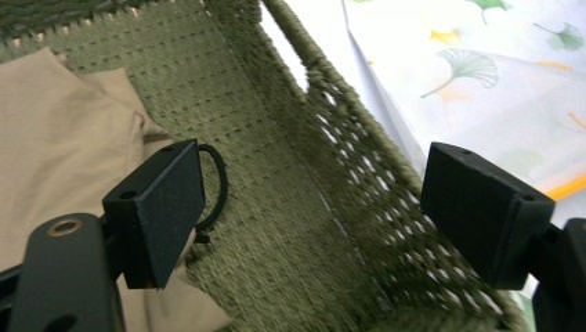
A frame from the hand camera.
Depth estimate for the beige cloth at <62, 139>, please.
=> 19.8 cm
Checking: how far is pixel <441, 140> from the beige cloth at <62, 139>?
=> 30.9 cm
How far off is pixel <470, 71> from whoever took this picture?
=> 32.9 cm
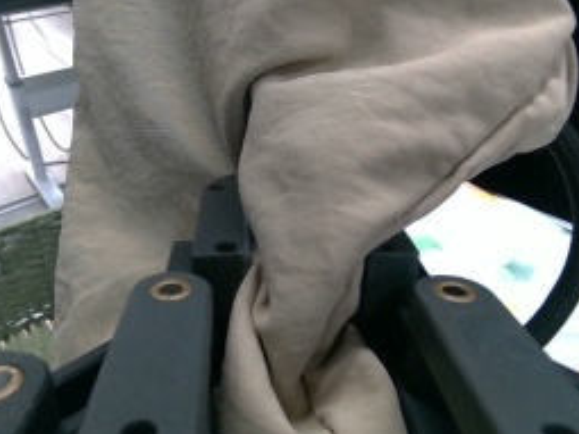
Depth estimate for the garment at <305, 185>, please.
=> 7.8 cm
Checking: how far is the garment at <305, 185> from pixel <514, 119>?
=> 3.7 cm
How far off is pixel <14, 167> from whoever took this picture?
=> 177.2 cm
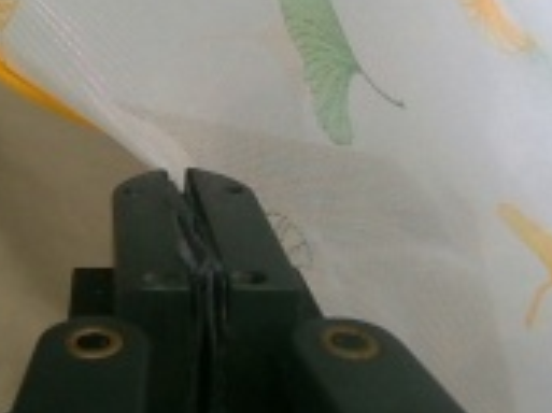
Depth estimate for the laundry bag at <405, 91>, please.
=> 28.1 cm
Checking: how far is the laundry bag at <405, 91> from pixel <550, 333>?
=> 9.8 cm
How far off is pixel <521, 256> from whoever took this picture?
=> 26.0 cm
